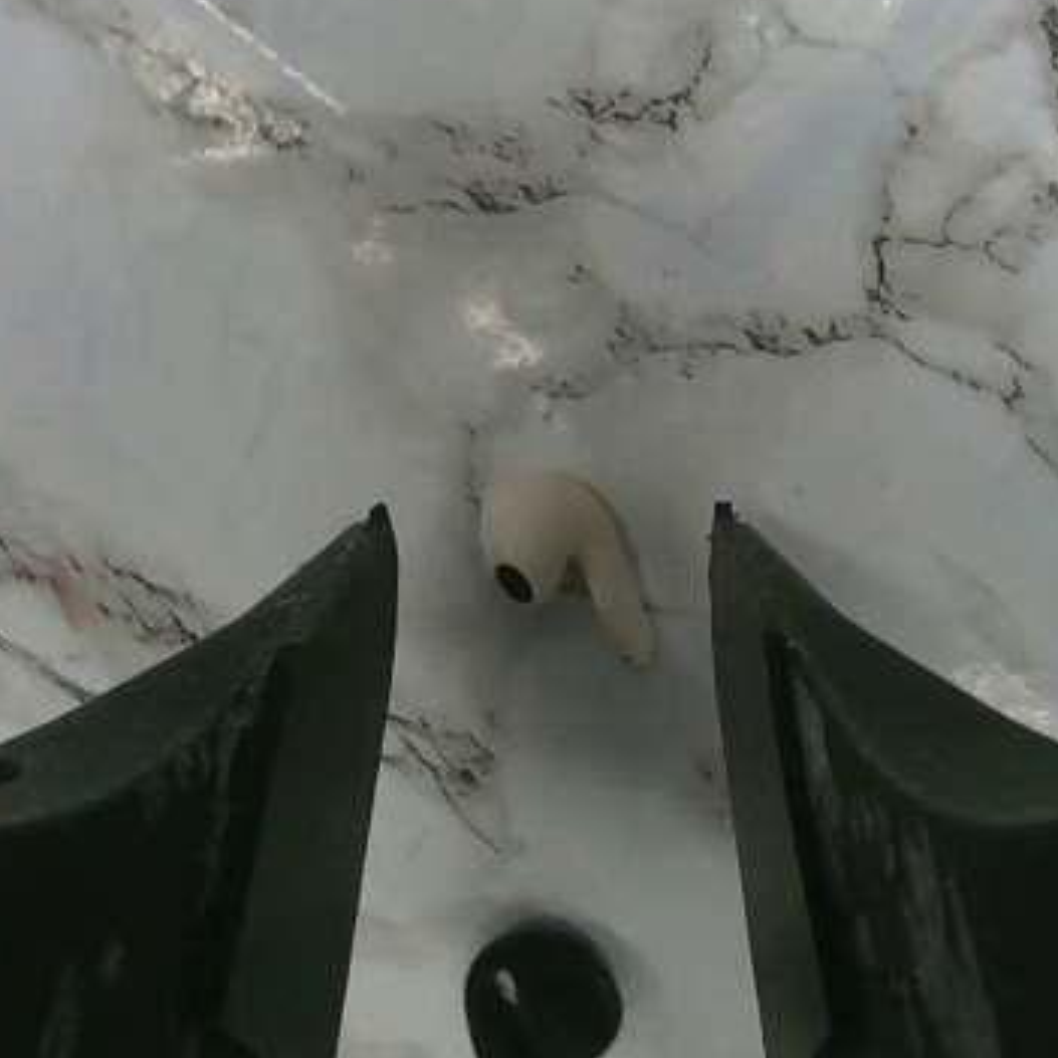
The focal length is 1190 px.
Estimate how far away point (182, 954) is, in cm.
7.3
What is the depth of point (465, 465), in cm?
16.5
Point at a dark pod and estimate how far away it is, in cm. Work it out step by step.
Location: (541, 990)
Edges: (478, 1053), (600, 955)
Apparent size = √((600 - 478)² + (1053 - 955)²) = 156 px
True size ≈ 2.4 cm
Depth = focal length · true size / apparent size = 1190 · 2.4 / 156 = 18.3 cm
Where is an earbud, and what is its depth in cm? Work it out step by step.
Location: (547, 522)
Edges: (483, 505), (641, 593)
Apparent size = √((641 - 483)² + (593 - 505)²) = 181 px
True size ≈ 2.5 cm
Depth = focal length · true size / apparent size = 1190 · 2.5 / 181 = 16.4 cm
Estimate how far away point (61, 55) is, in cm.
16.2
